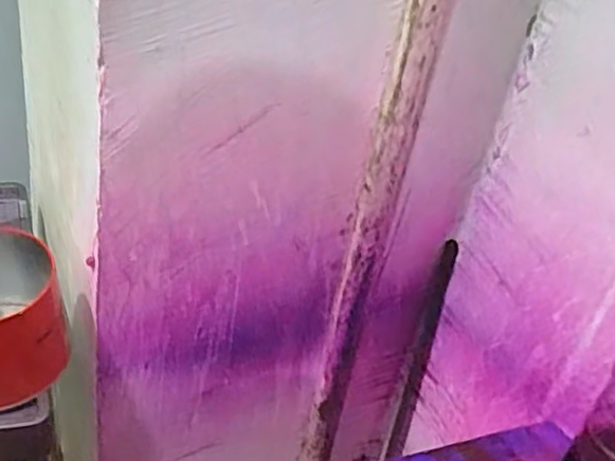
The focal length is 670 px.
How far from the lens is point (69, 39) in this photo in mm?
670

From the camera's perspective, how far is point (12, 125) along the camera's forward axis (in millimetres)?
870

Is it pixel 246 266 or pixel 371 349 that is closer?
pixel 246 266

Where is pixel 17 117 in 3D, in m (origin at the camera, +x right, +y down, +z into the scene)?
(-0.388, -0.153, 0.864)

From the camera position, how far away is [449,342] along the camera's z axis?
2.467 ft

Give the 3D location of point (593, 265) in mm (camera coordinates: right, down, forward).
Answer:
(222, 31, 589)

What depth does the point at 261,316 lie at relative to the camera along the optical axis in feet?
2.12

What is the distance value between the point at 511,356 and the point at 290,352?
20.8 cm

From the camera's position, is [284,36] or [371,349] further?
[371,349]

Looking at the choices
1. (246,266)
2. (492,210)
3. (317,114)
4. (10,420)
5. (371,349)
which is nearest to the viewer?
(10,420)

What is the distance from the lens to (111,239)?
1.738ft

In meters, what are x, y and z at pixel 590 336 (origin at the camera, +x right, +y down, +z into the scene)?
(0.226, 0.090, 0.598)

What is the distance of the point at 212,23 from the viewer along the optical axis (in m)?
0.47

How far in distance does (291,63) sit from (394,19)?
0.08 meters

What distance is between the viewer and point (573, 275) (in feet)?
1.99

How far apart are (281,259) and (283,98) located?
0.16 meters

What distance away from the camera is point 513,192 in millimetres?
654

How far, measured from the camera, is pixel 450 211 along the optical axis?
69.2 centimetres

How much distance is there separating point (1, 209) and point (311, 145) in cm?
39.3

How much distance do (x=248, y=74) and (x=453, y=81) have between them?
0.698 feet

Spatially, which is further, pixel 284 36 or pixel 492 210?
pixel 492 210

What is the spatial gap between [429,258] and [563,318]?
5.88 inches

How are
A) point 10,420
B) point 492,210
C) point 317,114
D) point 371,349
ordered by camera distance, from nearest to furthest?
1. point 10,420
2. point 317,114
3. point 492,210
4. point 371,349
